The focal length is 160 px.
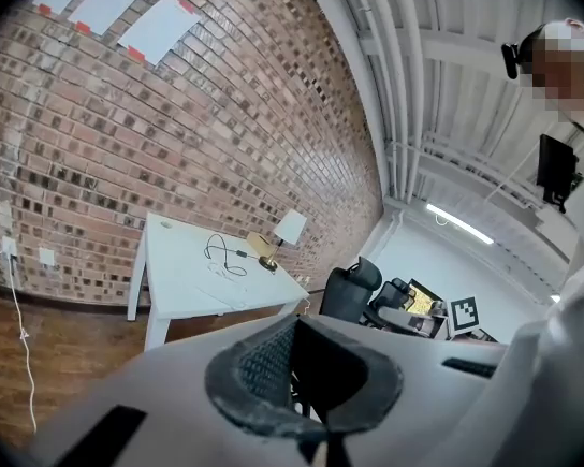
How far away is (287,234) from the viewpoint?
0.916 metres

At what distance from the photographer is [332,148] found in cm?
132.5

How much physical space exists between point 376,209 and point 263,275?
10.293ft

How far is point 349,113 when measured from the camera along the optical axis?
48.20 inches

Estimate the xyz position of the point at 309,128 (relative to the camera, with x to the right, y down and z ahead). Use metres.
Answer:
(0.126, -0.764, 1.054)

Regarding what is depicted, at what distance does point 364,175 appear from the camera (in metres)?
2.016

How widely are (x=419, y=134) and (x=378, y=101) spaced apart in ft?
1.884

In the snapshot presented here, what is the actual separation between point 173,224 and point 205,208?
20.9 centimetres

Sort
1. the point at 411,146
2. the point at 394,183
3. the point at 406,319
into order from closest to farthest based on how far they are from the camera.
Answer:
the point at 406,319 → the point at 411,146 → the point at 394,183

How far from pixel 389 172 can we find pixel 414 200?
96.7 centimetres

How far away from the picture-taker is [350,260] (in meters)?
3.726

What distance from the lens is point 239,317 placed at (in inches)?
56.60

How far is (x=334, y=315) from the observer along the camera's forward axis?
0.882 m

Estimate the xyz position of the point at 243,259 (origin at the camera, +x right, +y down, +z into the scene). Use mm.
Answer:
(-271, 142, 868)

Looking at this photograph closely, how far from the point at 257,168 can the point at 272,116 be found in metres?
0.325

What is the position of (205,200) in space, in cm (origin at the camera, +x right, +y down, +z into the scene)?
(-48.7, -18.9, 84.5)

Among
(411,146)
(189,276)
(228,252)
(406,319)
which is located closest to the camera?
(406,319)

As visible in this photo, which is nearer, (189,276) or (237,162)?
(189,276)

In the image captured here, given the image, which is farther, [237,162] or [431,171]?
[431,171]

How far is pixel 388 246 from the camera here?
11.223 ft

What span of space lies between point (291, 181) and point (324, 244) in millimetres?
1218

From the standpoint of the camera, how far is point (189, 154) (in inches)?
26.19

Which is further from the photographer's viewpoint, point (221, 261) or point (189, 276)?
point (221, 261)
